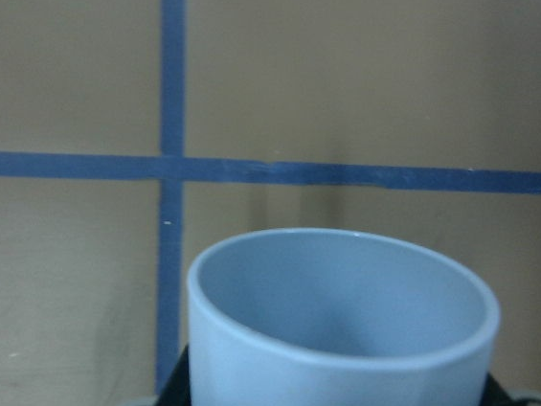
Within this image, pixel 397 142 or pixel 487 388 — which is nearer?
pixel 487 388

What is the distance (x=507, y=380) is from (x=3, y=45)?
0.863 feet

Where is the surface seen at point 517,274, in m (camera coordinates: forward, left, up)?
(0.200, -0.113, -0.033)

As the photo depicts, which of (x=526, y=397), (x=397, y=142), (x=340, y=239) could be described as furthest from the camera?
(x=397, y=142)

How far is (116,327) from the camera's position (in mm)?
191

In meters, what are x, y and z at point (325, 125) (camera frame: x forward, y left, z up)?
(0.191, -0.024, 0.033)

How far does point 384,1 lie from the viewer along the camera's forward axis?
190 millimetres

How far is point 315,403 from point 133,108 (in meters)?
0.14

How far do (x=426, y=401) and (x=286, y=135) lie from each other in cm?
12.1

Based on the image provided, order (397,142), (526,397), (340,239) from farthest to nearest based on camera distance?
(397,142), (340,239), (526,397)

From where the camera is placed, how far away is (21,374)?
190 millimetres

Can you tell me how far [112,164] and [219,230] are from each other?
5.2 cm

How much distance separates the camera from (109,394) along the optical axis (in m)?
0.19

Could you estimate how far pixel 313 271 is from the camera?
16.5 centimetres

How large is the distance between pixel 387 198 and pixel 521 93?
0.254 feet

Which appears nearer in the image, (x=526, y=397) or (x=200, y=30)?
(x=526, y=397)

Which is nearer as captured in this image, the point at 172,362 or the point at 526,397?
the point at 526,397

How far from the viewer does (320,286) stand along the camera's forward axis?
16.4cm

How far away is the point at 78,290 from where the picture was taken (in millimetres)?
189

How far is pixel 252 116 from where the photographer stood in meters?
0.19

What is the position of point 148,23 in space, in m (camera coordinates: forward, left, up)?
(0.185, 0.050, 0.075)

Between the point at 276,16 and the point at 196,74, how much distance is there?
42mm

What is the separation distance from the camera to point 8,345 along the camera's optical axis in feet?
0.62
